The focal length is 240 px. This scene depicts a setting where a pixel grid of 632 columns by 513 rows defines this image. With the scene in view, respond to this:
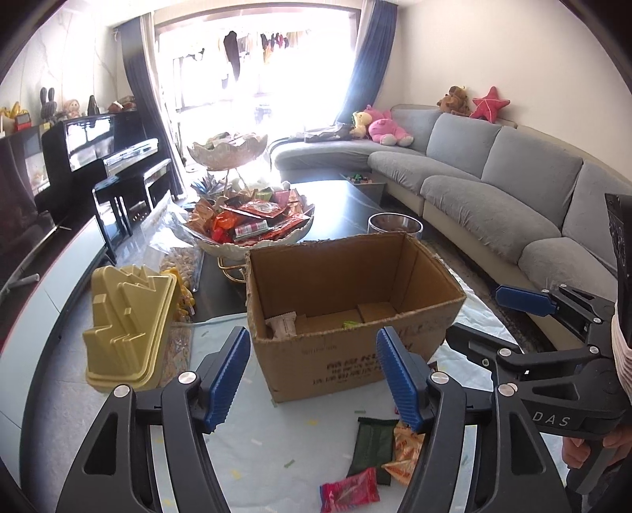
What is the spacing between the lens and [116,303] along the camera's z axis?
21.6cm

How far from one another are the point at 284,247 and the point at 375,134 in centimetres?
224.2

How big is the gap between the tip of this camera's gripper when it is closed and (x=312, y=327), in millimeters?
256

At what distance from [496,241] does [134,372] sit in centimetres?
110.8

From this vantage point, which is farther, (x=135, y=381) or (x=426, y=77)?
(x=426, y=77)

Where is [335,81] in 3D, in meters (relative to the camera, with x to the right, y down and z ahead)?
(0.334, -2.712, 2.748)

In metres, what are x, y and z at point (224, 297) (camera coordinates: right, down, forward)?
(-0.176, 0.057, 0.456)

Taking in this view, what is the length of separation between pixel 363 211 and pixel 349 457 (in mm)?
688

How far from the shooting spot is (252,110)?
3281mm

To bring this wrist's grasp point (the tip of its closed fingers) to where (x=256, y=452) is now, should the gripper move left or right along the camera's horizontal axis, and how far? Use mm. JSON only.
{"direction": "left", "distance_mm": 68}

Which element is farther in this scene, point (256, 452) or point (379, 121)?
point (379, 121)

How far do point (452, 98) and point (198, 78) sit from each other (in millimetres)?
3526

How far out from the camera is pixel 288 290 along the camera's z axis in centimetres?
35.2

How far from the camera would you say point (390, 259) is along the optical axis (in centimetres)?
35.9

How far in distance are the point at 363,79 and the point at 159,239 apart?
2.73m

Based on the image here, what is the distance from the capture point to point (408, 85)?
202.6 cm

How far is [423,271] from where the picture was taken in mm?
313

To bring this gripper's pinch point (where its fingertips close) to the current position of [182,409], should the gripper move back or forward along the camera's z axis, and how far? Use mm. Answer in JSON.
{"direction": "back", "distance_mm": 70}

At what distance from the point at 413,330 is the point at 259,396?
0.22 meters

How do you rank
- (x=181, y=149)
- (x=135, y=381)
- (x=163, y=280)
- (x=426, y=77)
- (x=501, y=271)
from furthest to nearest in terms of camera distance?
1. (x=181, y=149)
2. (x=426, y=77)
3. (x=501, y=271)
4. (x=163, y=280)
5. (x=135, y=381)

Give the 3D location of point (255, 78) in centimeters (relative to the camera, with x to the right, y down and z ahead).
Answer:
(-90.0, -297.4, 286.1)

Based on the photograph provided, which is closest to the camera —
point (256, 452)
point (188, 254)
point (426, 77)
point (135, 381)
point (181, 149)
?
point (135, 381)

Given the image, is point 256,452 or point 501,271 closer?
point 256,452

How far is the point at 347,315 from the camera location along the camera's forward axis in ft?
1.31

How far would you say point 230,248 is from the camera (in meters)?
0.40

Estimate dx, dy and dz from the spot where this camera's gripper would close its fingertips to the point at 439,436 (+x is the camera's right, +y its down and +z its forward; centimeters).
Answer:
(3.7, 1.3, -8.0)

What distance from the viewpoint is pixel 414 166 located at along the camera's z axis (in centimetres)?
130.2
